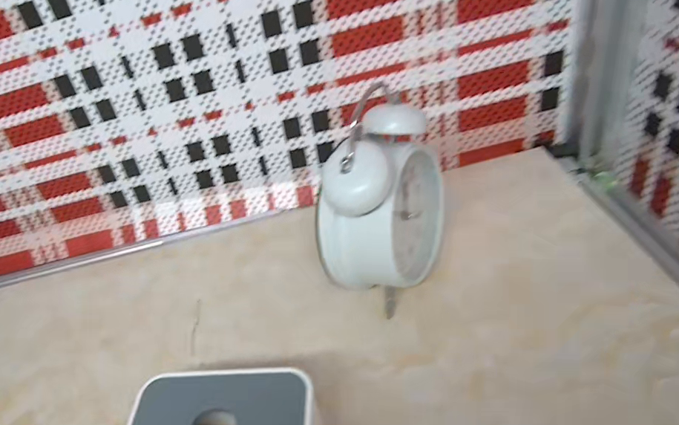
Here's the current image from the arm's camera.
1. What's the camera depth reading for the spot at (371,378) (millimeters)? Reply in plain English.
Maybe 371 mm.
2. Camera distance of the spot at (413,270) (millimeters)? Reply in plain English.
The depth is 400 mm.
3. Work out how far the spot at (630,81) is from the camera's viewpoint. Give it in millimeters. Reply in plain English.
528 mm, roughly.
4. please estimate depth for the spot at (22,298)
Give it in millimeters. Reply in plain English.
I'd estimate 498 mm.
